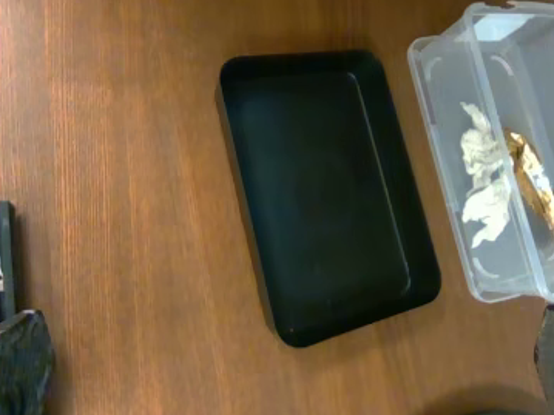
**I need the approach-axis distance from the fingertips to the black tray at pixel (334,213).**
I'd say 37.4 cm.

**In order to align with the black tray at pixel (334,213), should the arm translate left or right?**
The answer is right.

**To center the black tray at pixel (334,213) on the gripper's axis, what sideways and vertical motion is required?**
Move the gripper 3.5 cm right and 21.1 cm down.

